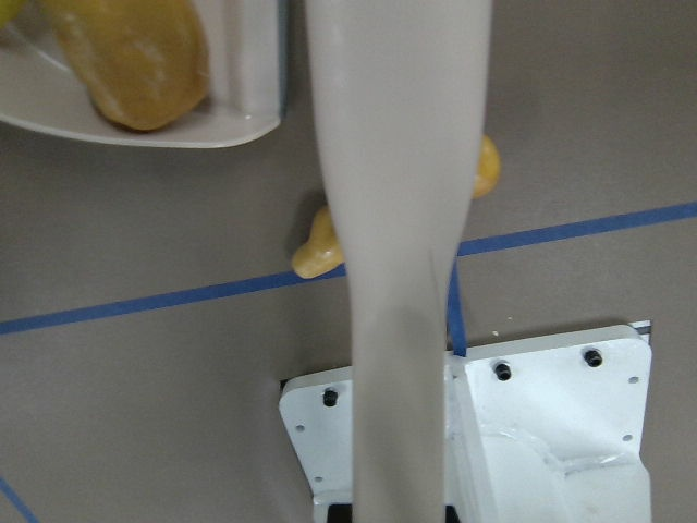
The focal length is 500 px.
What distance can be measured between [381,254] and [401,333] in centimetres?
2.0

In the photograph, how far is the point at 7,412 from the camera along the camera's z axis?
1.272 feet

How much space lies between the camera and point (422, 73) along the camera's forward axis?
0.119m

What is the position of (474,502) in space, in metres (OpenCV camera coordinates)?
(0.078, 0.153, 0.316)

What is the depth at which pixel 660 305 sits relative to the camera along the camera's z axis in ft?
1.099

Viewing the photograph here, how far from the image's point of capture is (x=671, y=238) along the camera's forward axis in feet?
1.018

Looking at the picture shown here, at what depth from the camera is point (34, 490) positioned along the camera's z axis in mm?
434

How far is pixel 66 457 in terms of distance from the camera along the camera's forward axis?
1.354ft

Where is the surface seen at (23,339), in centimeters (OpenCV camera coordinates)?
(-22.9, 5.6, 35.3)

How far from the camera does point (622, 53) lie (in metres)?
0.258

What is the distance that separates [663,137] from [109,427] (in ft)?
1.414

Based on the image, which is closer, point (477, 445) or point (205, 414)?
point (477, 445)

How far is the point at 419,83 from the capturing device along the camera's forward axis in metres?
0.120

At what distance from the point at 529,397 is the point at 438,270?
273 mm

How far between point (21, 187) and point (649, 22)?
0.356 m

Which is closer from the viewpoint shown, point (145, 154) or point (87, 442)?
point (145, 154)

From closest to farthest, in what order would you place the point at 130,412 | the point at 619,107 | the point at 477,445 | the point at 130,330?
the point at 619,107 < the point at 477,445 < the point at 130,330 < the point at 130,412

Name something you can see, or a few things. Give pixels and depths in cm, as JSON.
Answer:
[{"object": "white base plate", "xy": [545, 437], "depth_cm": 37.9}]
